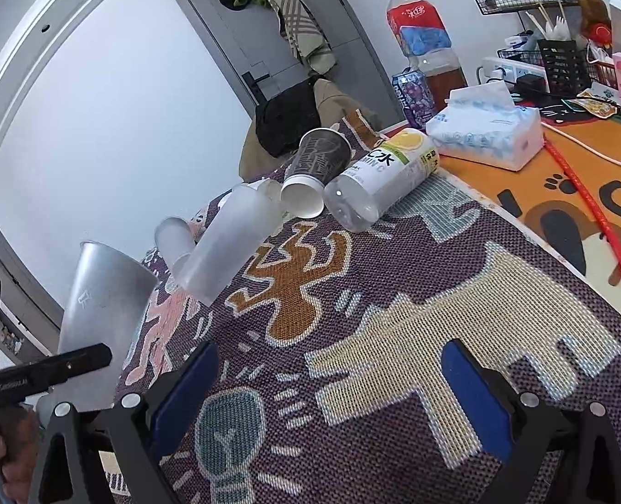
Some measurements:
Q1. Check whether the distance from the camera to the frosted cup at pixel (x=228, y=240) is below 0.2 m.
A1. No

Q2. Depth of the patterned cloth at pixel (x=420, y=313) from the viewer (meters)?
A2. 0.182

Q3. distance from camera to the black paper cup at pixel (x=315, y=167) (meters)?
A3. 0.357

Q4. Estimate the distance between the camera and the tissue pack at pixel (x=485, y=130). Answer in meters.
A4. 0.250

Q5. Next: depth of point (x=251, y=267) minus depth of point (x=551, y=175). Answer in meters.
A5. 0.151

Q6. Estimate how far from the lens point (x=206, y=117) is. Answer in meters.
A6. 1.531

Q7. what depth is point (x=195, y=390) at
Answer in meters.
A7. 0.089

